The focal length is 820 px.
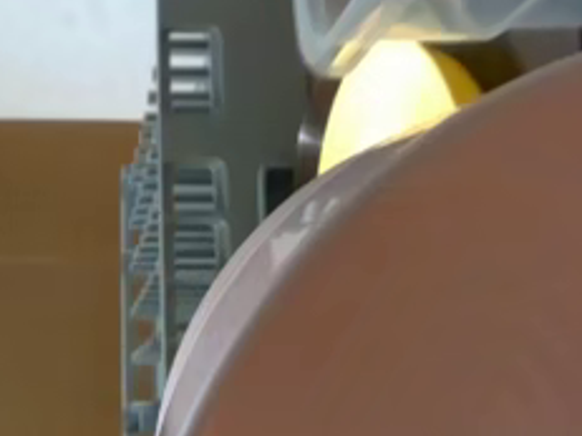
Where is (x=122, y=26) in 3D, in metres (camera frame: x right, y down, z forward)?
(-0.189, -0.213, 0.894)

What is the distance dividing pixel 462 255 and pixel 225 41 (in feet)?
1.481

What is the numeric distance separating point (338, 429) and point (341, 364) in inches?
0.45

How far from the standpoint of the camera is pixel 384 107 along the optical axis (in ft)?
1.253

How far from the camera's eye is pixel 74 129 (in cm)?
117.5

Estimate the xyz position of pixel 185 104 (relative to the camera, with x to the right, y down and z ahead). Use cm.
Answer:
(-7.1, -7.5, 54.0)

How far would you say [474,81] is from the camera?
1.039ft

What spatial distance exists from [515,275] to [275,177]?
409 millimetres

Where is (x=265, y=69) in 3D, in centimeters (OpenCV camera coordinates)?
(-1.9, -9.9, 55.6)

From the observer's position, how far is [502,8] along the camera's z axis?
0.167 m

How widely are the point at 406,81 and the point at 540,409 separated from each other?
0.751ft

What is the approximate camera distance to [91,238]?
1.158 m

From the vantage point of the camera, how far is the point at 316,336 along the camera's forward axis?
12.3 cm

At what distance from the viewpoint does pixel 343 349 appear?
126 millimetres

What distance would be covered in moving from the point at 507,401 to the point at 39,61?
3.038ft

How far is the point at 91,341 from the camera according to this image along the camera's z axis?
1.137 metres

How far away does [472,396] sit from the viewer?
0.140m
